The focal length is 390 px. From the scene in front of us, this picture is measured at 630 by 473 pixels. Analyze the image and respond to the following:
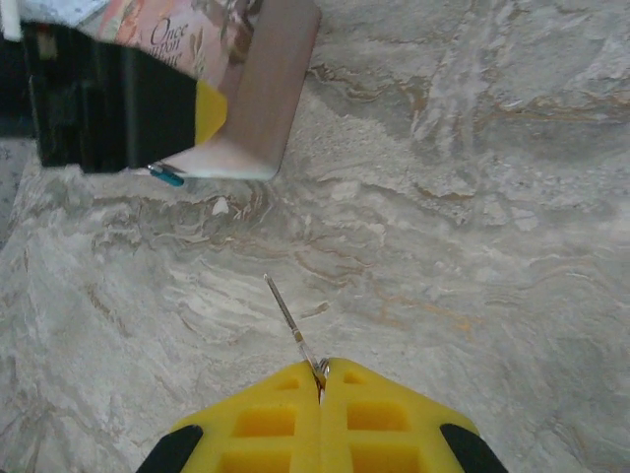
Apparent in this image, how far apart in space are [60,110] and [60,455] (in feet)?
1.291

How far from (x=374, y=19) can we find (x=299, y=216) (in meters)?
0.178

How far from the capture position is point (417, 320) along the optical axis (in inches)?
9.34

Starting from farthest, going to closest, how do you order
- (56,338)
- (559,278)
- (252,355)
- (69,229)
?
(69,229), (56,338), (252,355), (559,278)

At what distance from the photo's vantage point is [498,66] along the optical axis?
0.251m

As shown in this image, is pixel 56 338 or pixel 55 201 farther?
pixel 55 201

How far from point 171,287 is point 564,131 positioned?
34.1 centimetres

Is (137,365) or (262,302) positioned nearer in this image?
(262,302)

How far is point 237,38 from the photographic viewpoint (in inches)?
10.80

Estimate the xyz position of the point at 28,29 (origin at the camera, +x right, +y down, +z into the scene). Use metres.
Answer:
(-0.136, -0.098, 0.180)

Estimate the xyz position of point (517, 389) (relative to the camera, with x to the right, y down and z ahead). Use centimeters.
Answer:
(10.6, 8.0, 20.0)

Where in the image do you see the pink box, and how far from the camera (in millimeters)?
[270,84], 309 millimeters

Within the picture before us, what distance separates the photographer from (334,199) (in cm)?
29.6

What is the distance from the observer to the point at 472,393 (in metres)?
0.211

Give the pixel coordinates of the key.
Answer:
(288, 320)

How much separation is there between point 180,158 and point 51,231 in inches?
14.11

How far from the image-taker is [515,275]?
215mm

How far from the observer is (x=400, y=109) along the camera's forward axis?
0.933ft

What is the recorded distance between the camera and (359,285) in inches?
10.43
